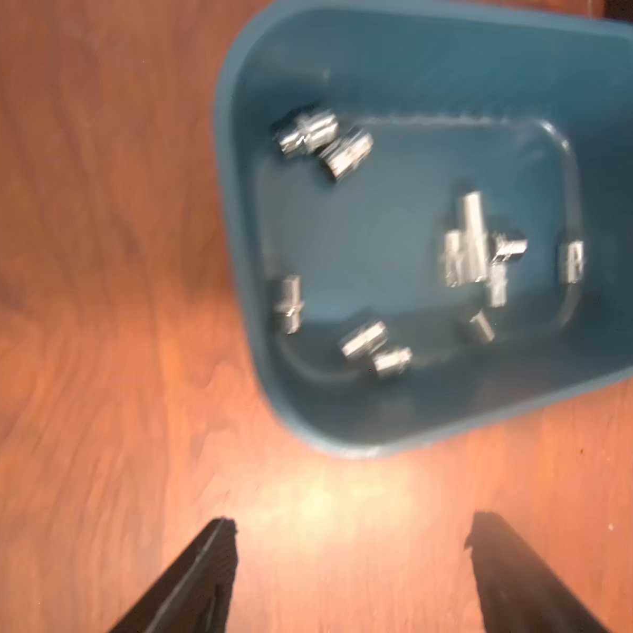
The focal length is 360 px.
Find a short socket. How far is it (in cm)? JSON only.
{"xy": [345, 152], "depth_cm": 18.8}
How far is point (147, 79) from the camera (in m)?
0.168
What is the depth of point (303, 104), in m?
0.181
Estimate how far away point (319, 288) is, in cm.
19.8
